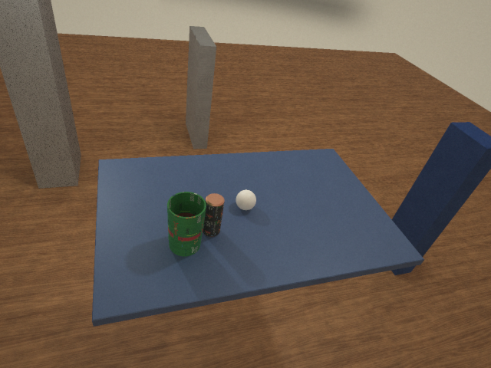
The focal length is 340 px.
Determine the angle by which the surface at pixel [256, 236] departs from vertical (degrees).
90°.

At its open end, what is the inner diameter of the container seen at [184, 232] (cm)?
9.1 cm.

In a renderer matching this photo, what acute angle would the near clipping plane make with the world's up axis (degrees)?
39°.

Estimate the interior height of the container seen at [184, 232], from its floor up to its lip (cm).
15.5 cm.

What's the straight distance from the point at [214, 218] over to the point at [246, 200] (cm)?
15.8 cm.

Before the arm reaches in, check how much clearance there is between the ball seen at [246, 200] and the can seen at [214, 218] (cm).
9.8 cm.

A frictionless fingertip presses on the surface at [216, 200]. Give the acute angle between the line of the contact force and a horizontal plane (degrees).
88°.

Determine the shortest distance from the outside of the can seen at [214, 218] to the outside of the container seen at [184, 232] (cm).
1.7 cm.

